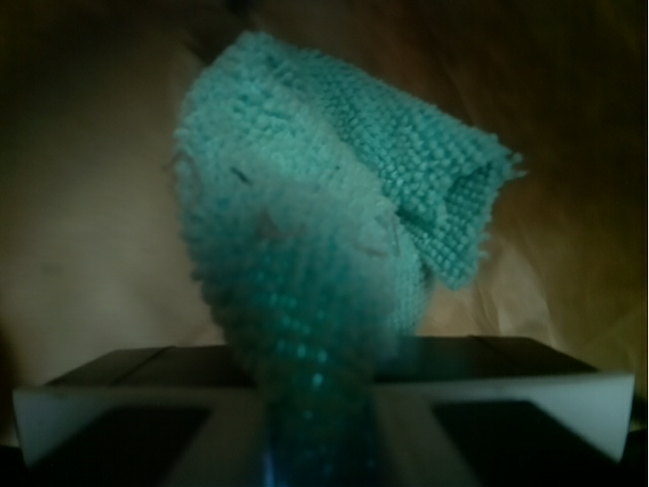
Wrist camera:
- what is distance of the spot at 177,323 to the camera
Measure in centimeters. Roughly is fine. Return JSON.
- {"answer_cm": 9}
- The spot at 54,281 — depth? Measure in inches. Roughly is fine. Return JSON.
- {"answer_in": 3}
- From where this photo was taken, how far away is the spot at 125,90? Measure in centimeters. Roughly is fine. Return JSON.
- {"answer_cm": 9}
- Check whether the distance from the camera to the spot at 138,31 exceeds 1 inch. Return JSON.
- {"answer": true}
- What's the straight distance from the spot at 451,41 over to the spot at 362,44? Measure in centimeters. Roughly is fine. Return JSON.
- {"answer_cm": 2}
